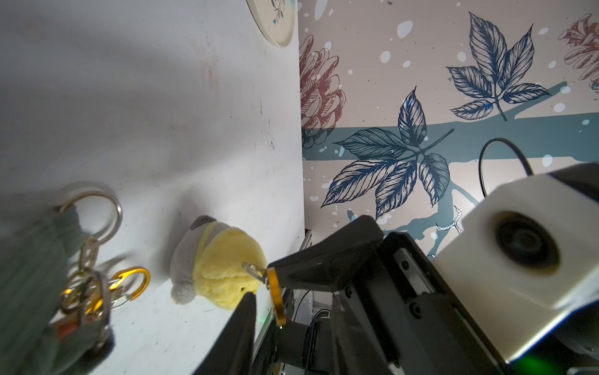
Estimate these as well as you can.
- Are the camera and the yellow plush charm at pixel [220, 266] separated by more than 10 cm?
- yes
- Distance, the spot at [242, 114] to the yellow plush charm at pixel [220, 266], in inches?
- 7.4 in
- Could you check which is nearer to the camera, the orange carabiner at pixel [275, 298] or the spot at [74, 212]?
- the orange carabiner at pixel [275, 298]
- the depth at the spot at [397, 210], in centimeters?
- 58.8 cm
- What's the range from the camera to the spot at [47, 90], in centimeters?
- 10.4 cm
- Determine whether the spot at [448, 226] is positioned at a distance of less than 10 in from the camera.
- no
